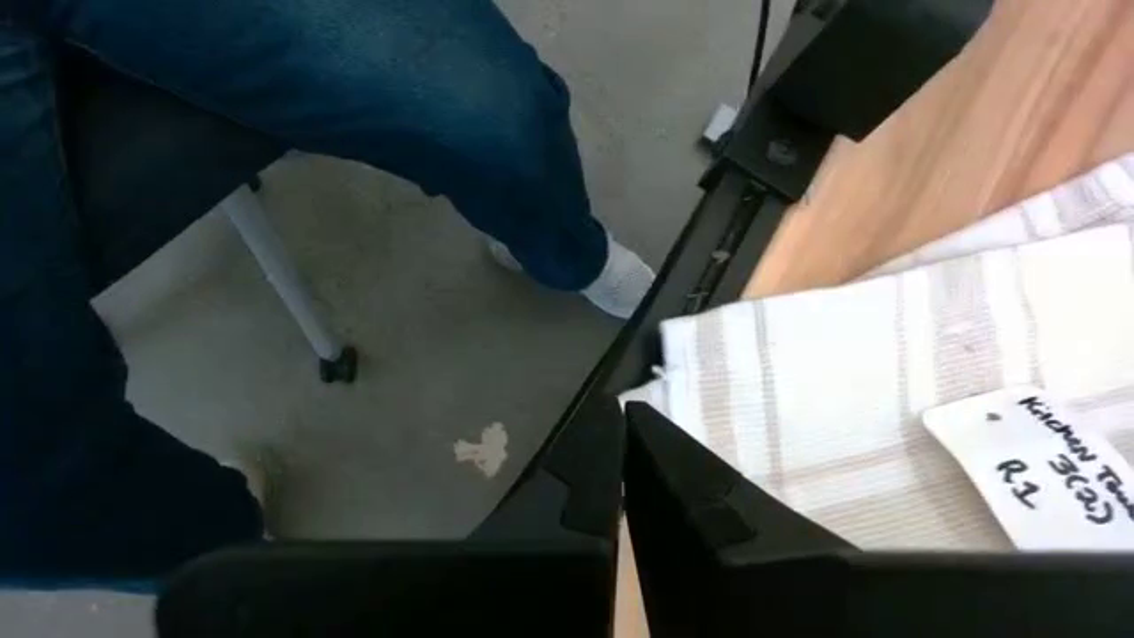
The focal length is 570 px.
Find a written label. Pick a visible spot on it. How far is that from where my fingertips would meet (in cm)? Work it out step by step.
Where the fingertips would meet: at (623, 419), depth ≈ 10.9 cm
Written label: at (1046, 451), depth ≈ 14.4 cm
Ahead = object depth − fingertip depth = 14.4 − 10.9 = 3.5 cm
Right of the fingertips ≈ 11.1 cm
Down from the fingertips ≈ 1.4 cm
Total distance = √(ahead² + right² + down²) = √(3.5² + 11.1² + 1.4²) = 11.7 cm
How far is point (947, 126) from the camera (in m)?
0.171
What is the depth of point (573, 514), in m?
0.063
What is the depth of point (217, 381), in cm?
92.0
